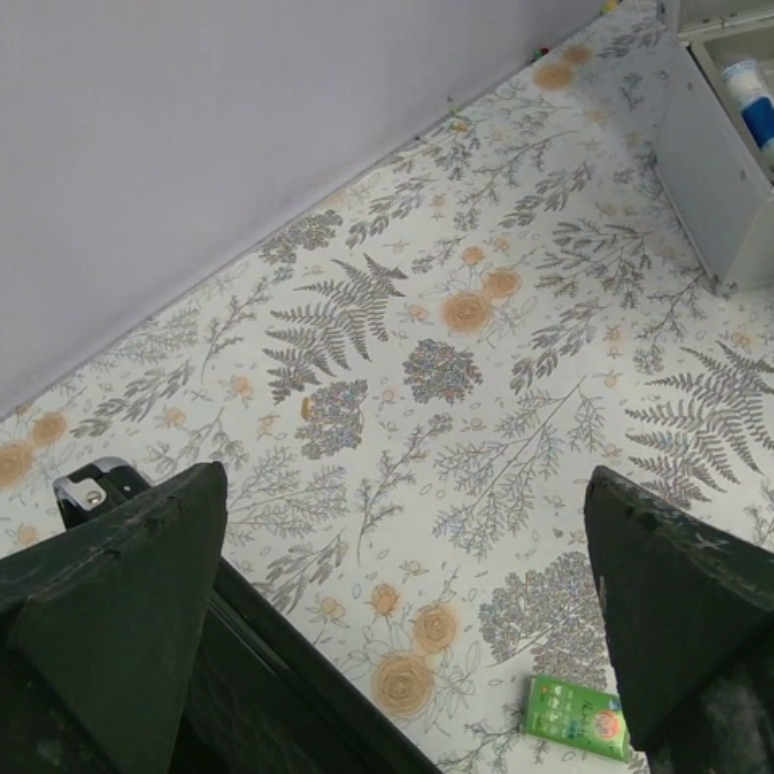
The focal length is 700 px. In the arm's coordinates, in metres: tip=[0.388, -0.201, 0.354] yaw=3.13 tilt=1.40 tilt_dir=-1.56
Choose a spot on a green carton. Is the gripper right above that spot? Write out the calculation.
Green carton: at (574, 716)
Spot straight below the gripper: (460, 688)
Error right in the picture ≈ 0.069 m
Error up in the picture ≈ -0.018 m
Picture right, in the arm's axes = (cos(yaw), sin(yaw)) = (cos(3.13), sin(3.13)) = (-1.000, 0.012)
Picture up, in the arm's axes = (-sin(yaw), cos(yaw)) = (-0.012, -1.000)
Move = error right · picture right + error up · picture up = 0.069 · (-1.000, 0.012) + (-0.018) · (-0.012, -1.000) = (-0.069, 0.019) m
Target = tip + move = (0.388, -0.201) + (-0.069, 0.019) = (0.319, -0.182) m
Distance to move = √((-0.069)² + 0.019²) = 0.072 m
Lined up (within 0.02 m)? 0.072 ≥ 0.02, so no
